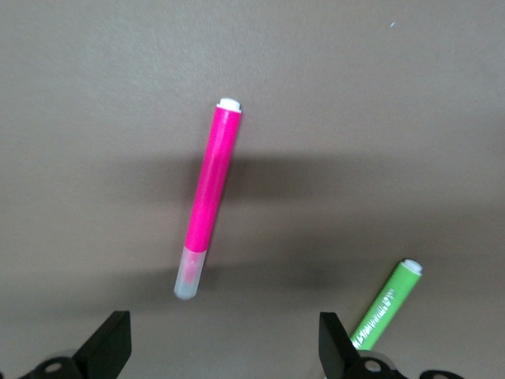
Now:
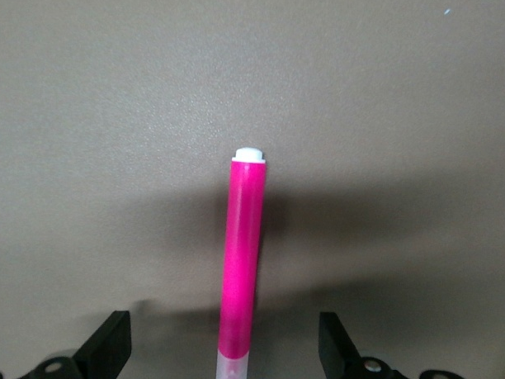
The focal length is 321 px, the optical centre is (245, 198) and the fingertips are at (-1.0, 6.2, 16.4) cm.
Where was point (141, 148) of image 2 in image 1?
[146, 84]
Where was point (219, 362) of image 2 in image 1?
[184, 254]
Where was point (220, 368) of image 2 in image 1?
[184, 259]
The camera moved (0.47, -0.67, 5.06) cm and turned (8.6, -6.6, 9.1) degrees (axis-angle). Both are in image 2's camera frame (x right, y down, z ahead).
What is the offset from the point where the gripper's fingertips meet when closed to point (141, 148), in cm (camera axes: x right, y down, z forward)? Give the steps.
In image 1: (146, 84)
Lens distortion: small
With the camera's turn undone = (146, 84) rotated by (-8.6, 6.6, -9.1) degrees = (176, 151)
Shift in x = 176 - 141 = 35 px
Pixels from centre = 176 - 245 = -69 px
Depth = (focal length · move right - pixels from centre · move ahead) / shift = (321 · 0.47 - (-69) · 5.06) / 35 = (150.87 - (-349.14)) / 35 = 500.01 / 35 = 14.3 cm
Right of the camera = (x - centre x) · depth / focal length = (141 - 245) · 14.3 / 321 = -4.6 cm
Down from the camera = (y - centre y) · depth / focal length = (148 - 198) · 14.3 / 321 = -2.2 cm
Offset = (right, down, depth) - fingertips = (-4.6, -2.2, 14.3) - (-1.0, 6.2, 16.4) = (-3.6, -8.4, -2.1) cm
If I closed now, would that point be between the fingertips? no
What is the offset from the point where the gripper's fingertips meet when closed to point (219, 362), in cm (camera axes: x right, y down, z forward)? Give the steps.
In image 1: (184, 254)
Lens distortion: small
With the camera's turn undone = (184, 254) rotated by (-8.6, 6.6, -9.1) degrees = (234, 310)
Shift in y = 310 - 362 = -52 px
Pixels from centre = 310 - 198 = 112 px
Depth = (focal length · move down - pixels from centre · move ahead) / shift = (321 · (-0.67) - 112 · 5.06) / (-52) = (-215.07 - 566.72) / (-52) = -781.79 / (-52) = 15.0 cm
Right of the camera = (x - centre x) · depth / focal length = (219 - 245) · 15.0 / 321 = -1.2 cm
Down from the camera = (y - centre y) · depth / focal length = (362 - 198) · 15.0 / 321 = 7.7 cm
Offset = (right, down, depth) - fingertips = (-1.2, 7.7, 15.0) - (-1.0, 6.2, 16.4) = (-0.2, 1.5, -1.4) cm
If I closed now, would that point be between the fingertips? maybe
